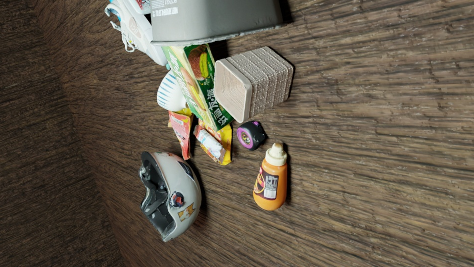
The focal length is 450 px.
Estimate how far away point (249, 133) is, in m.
0.926
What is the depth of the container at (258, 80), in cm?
80.0
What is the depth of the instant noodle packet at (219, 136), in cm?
110.3
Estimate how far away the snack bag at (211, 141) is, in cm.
106.1
